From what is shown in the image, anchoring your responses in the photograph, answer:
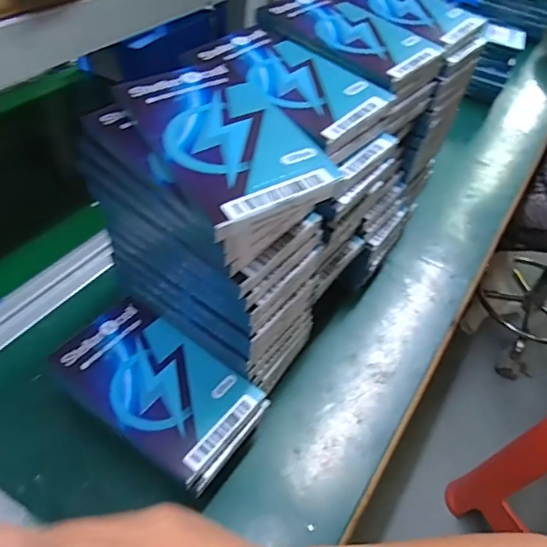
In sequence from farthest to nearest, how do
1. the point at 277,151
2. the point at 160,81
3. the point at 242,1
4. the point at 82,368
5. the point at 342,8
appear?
the point at 242,1
the point at 342,8
the point at 82,368
the point at 160,81
the point at 277,151

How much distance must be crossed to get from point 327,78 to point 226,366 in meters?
0.213

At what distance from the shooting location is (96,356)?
34.8cm

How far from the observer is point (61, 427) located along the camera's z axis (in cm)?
37.8

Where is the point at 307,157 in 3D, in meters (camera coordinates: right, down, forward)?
(0.018, -0.062, 0.268)

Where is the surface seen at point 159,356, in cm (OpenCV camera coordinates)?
(-8.0, 5.8, 35.2)

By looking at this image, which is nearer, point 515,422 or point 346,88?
point 346,88

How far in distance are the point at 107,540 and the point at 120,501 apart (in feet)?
0.586

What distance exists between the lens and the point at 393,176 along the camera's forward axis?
18.10 inches

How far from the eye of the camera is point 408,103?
389 millimetres

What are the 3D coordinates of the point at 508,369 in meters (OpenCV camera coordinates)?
(0.601, 0.246, 1.280)

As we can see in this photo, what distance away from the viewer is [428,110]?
426 millimetres

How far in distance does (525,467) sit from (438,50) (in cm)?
79.4

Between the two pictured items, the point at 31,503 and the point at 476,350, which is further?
the point at 476,350

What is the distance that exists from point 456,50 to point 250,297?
28.1cm

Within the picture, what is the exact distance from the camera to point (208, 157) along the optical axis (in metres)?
0.262

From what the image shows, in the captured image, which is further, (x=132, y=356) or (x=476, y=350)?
(x=476, y=350)

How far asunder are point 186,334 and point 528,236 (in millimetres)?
891

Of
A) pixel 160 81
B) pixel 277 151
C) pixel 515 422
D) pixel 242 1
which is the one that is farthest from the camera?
pixel 515 422

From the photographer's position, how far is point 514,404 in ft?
4.397

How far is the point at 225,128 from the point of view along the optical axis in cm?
27.8

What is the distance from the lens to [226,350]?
13.55 inches

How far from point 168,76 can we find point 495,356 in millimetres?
1313
